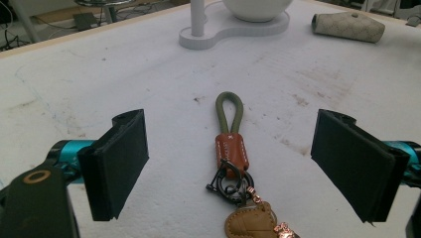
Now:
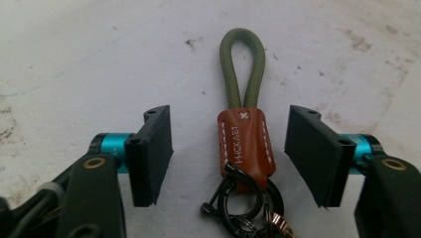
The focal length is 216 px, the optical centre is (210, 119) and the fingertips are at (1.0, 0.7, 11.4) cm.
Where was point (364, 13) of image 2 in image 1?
[304, 85]
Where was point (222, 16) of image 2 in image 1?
[217, 85]
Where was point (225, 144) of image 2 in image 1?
[220, 152]
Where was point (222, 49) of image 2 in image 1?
[217, 102]
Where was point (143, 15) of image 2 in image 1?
[166, 83]
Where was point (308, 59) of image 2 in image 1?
[270, 110]
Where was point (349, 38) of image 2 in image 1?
[295, 98]
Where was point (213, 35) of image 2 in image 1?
[211, 95]
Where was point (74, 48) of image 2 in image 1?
[123, 101]
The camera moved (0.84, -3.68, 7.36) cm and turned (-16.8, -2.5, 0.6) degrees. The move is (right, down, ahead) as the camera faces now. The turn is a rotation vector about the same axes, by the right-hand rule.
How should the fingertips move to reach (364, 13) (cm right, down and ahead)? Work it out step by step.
Same point in image 1: (304, 85)
Lens distortion: small
With the camera's turn undone = (304, 85) rotated by (16.8, 2.5, -0.6) degrees = (325, 12)
Parallax in x = 325 − 364 = -39 px
Pixels from centre = 325 − 210 = 115 px
Depth = (focal length × move right − pixels from centre × move ahead) ÷ parallax = (216 × 0.84 − 115 × 7.36) ÷ (-39) = (181.44 − 846.4) ÷ (-39) = -664.96 ÷ (-39) = 17.1 cm
Right of the camera ≈ 12.3 cm
Down from the camera ≈ -8.5 cm
Offset = (right, down, depth) − fingertips = (12.3, -8.5, 17.1) − (1.0, 0.7, 11.4) = (11.3, -9.2, 5.7) cm
Is that point where the fingertips would close? no
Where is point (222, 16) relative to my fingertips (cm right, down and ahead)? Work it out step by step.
Same point in image 1: (217, 85)
Lens distortion: small
With the camera's turn undone = (217, 85) rotated by (16.8, 2.5, -0.6) degrees = (227, 15)
Parallax in x = 227 − 222 = 5 px, too small to triangulate
Depth by eye ≈ 16.5 cm
Right of the camera = (x − centre x) × depth ÷ focal length = (222 − 210) × 16.5 ÷ 216 = 0.9 cm
Down from the camera = (y − centre y) × depth ÷ focal length = (16 − 119) × 16.5 ÷ 216 = -7.9 cm
Offset = (right, down, depth) − fingertips = (0.9, -7.9, 16.5) − (1.0, 0.7, 11.4) = (-0.1, -8.6, 5.1) cm
Is that point where the fingertips would close? no
